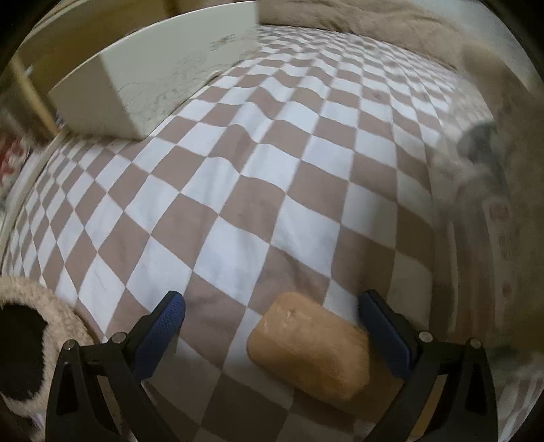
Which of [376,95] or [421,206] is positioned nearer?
[421,206]

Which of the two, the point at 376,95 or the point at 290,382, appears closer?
the point at 290,382

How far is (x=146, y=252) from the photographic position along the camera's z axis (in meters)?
0.121

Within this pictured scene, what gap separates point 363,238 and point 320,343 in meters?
0.068

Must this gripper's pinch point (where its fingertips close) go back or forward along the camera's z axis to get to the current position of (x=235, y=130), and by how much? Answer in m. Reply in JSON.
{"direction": "forward", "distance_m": 0.043}

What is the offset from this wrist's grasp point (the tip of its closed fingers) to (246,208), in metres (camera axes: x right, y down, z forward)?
(-0.015, -0.050, 0.003)

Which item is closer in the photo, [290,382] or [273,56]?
[290,382]

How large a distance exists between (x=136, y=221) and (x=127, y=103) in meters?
0.121

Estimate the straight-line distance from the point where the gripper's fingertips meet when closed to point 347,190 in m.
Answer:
0.086

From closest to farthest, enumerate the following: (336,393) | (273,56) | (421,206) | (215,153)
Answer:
1. (336,393)
2. (421,206)
3. (215,153)
4. (273,56)

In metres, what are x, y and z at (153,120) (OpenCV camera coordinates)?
(-0.127, -0.122, 0.178)

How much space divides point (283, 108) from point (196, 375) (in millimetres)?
234

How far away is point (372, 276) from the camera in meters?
0.109

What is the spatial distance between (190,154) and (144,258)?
0.317ft

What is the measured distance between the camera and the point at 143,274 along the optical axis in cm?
11.4

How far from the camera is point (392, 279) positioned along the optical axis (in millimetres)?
106

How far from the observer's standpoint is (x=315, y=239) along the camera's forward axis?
4.79 inches

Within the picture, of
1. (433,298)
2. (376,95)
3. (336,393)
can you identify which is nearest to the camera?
(336,393)

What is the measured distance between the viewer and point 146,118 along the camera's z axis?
168mm

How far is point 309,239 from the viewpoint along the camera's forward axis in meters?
0.122

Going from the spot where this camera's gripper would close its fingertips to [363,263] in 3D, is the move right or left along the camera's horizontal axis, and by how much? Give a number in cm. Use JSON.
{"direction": "right", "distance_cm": 5.5}

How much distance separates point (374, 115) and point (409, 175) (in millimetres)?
92

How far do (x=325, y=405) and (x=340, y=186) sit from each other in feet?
0.456

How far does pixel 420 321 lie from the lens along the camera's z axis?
92mm

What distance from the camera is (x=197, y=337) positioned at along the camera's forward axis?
97mm

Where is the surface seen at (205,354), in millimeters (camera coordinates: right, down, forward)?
(-34, 64, 93)

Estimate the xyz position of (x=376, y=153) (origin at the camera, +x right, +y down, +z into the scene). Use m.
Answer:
(0.094, -0.070, 0.157)
